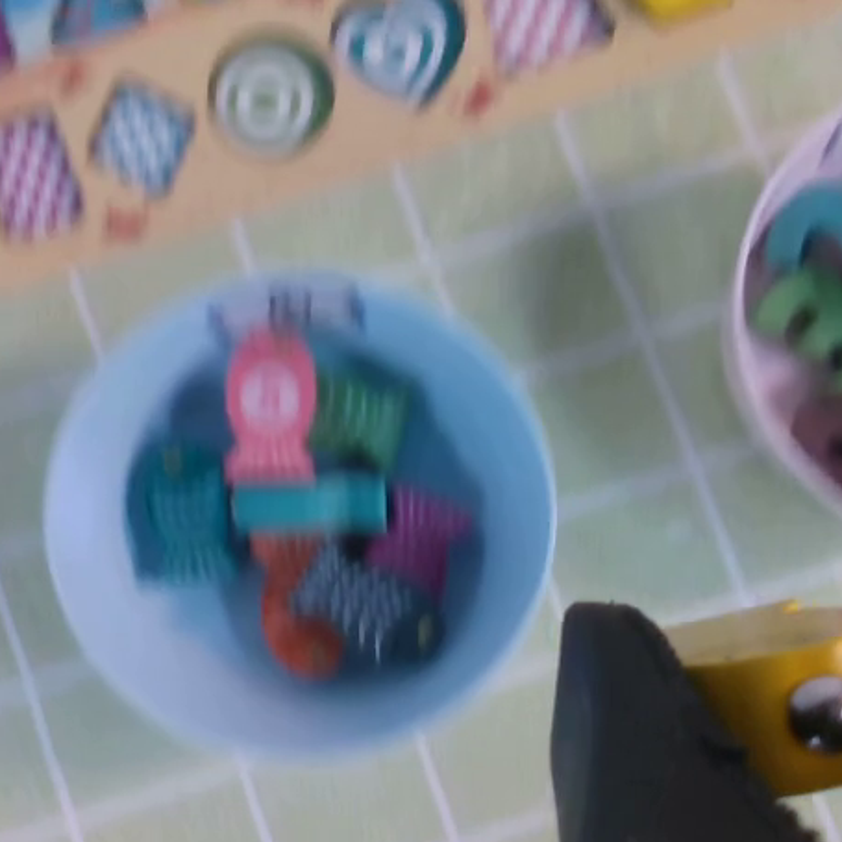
How much is the width of the light blue plastic bowl?

about 11.8 centimeters

What's the depth of the light blue plastic bowl in this frame?

about 27.9 centimeters

